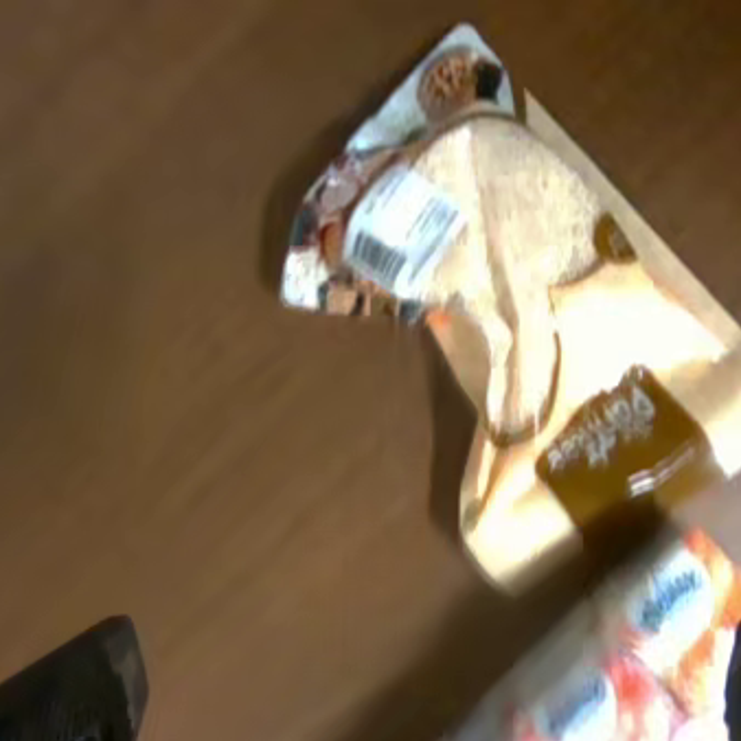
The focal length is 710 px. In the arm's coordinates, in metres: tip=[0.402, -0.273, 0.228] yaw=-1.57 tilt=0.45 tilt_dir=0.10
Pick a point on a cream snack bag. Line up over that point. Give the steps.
Cream snack bag: at (470, 233)
Where the gripper would land: (462, 480)
Error right in the picture ≈ 0.003 m
Error up in the picture ≈ 0.104 m
Picture right, in the arm's axes = (cos(yaw), sin(yaw)) = (cos(-1.57), sin(-1.57)) = (0.001, -1.000)
Picture up, in the arm's axes = (-sin(yaw), cos(yaw)) = (1.000, 0.001)
Move = error right × picture right + error up × picture up = 0.003 × (0.001, -1.000) + 0.104 × (1.000, 0.001) = (0.104, -0.003) m
Target = tip + move = (0.402, -0.273) + (0.104, -0.003) = (0.506, -0.276) m
Length of the move = √(0.104² + (-0.003)²) = 0.104 m
Already lined up (within 0.02 m)? 0.104 ≥ 0.02, so no
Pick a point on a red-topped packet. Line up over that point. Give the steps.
Red-topped packet: at (601, 715)
Where the gripper would land: (462, 480)
Error right in the picture ≈ 0.054 m
Error up in the picture ≈ -0.083 m
Picture right, in the arm's axes = (cos(yaw), sin(yaw)) = (cos(-1.57), sin(-1.57)) = (0.001, -1.000)
Picture up, in the arm's axes = (-sin(yaw), cos(yaw)) = (1.000, 0.001)
Move = error right × picture right + error up × picture up = 0.054 × (0.001, -1.000) + (-0.083) × (1.000, 0.001) = (-0.083, -0.054) m
Target = tip + move = (0.402, -0.273) + (-0.083, -0.054) = (0.319, -0.327) m
Length of the move = √((-0.083)² + (-0.054)²) = 0.099 m
Already lined up (within 0.02 m)? 0.099 ≥ 0.02, so no
